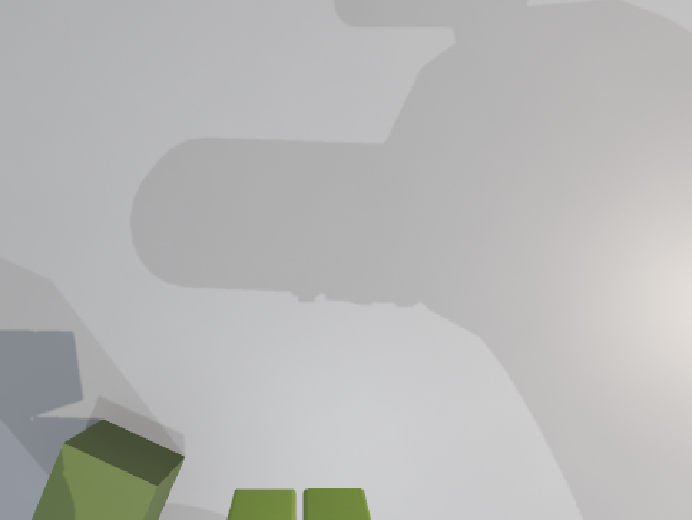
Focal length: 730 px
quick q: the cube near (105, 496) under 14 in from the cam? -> Yes
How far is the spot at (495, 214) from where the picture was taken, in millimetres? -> Somewhere near 227 mm.
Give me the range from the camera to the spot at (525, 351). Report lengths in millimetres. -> Around 227 mm.
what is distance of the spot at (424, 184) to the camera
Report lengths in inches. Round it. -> Roughly 9 in.
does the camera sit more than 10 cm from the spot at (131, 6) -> Yes
